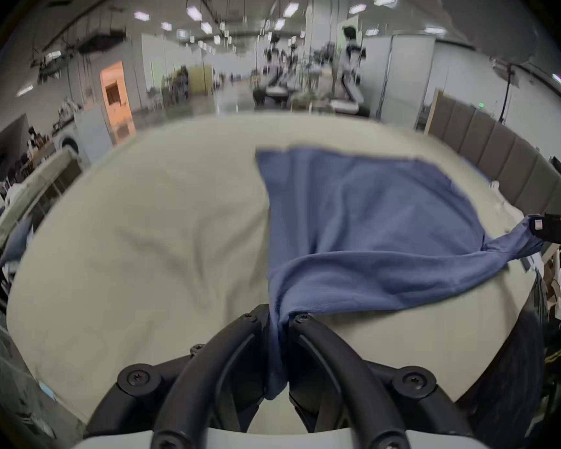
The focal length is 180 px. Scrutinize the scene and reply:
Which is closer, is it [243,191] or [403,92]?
[243,191]

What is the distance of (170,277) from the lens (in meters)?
0.196

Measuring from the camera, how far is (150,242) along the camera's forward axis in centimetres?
22.3

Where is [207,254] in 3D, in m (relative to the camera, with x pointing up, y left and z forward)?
(-0.038, 0.094, 0.222)

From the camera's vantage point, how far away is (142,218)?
0.830 feet

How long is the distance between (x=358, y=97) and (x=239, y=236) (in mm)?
2827

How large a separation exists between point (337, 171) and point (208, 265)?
0.292 meters

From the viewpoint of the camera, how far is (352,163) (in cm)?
37.8

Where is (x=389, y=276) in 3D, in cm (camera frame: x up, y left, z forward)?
(-5.4, -11.5, 16.7)

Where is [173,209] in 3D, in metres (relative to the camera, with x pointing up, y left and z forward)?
(0.024, 0.175, 0.268)

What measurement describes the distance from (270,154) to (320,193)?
0.545 feet

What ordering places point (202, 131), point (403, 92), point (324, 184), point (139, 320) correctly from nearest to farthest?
point (139, 320)
point (324, 184)
point (202, 131)
point (403, 92)

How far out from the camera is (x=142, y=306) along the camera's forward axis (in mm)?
165

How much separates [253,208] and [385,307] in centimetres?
21.7

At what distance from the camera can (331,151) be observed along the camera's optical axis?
0.406 metres

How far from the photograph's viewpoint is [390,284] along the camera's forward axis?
0.166 metres

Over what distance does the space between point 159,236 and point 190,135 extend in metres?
0.449

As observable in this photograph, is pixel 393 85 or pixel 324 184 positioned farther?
pixel 393 85

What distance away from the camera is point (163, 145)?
47.9 centimetres

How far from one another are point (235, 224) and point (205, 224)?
0.044 m

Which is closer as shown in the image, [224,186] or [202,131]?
[224,186]

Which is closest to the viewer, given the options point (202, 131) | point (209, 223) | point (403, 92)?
point (209, 223)

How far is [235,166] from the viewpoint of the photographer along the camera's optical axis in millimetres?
361
